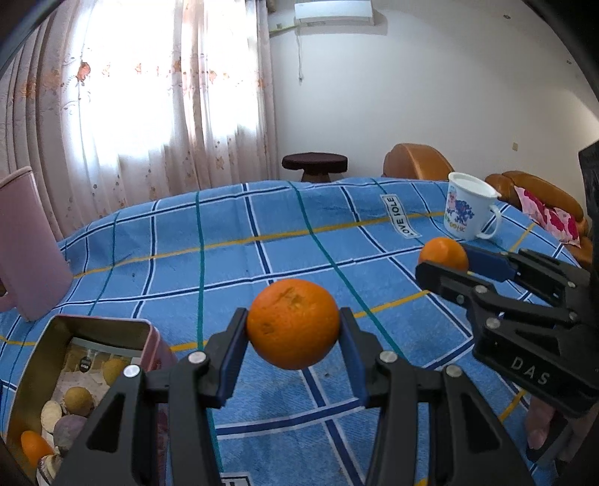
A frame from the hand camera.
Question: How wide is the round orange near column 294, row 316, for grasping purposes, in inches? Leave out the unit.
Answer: 1.7

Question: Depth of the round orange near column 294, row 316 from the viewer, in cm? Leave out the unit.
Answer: 9.7

